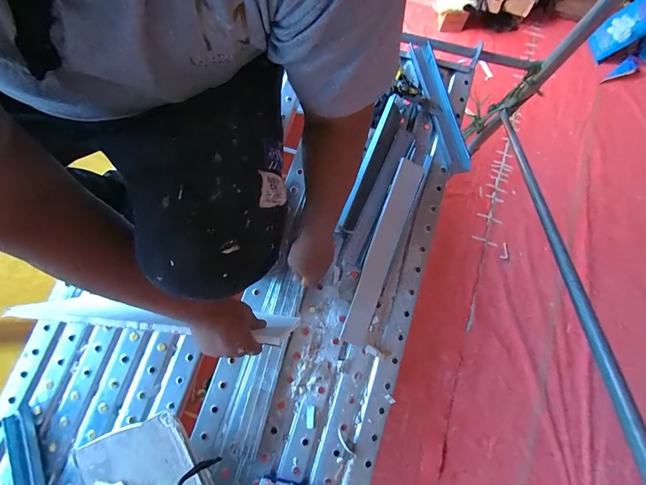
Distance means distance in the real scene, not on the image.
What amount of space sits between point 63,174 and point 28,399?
62.1 centimetres

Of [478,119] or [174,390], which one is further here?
[478,119]

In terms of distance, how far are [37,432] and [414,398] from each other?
2429 mm

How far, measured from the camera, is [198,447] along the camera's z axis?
1.978 feet

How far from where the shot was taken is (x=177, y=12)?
0.198 m

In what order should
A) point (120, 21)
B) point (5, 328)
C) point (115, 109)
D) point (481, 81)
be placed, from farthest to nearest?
point (5, 328)
point (481, 81)
point (115, 109)
point (120, 21)

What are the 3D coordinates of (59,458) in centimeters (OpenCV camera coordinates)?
(-54.1, 44.3, 60.6)

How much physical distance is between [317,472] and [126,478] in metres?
0.359

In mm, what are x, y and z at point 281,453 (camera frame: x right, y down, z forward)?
(-85, 433, 606)

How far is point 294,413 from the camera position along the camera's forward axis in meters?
0.622

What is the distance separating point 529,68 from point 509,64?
0.194ft

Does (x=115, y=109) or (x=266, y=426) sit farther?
(x=266, y=426)

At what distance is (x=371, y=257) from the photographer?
2.210ft

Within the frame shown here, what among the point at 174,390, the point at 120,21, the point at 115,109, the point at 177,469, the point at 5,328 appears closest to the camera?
the point at 120,21

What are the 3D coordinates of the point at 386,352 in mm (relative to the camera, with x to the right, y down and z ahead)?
(137, 238, 636)

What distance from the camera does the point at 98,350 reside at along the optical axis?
25.60 inches

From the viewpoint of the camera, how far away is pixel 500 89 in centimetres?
93.0

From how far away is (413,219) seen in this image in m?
0.704

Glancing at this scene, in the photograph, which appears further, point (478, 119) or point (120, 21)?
point (478, 119)

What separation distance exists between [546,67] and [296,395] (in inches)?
41.01

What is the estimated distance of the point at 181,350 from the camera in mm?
652

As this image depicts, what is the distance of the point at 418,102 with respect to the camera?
754 mm

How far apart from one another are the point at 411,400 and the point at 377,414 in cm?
213.9
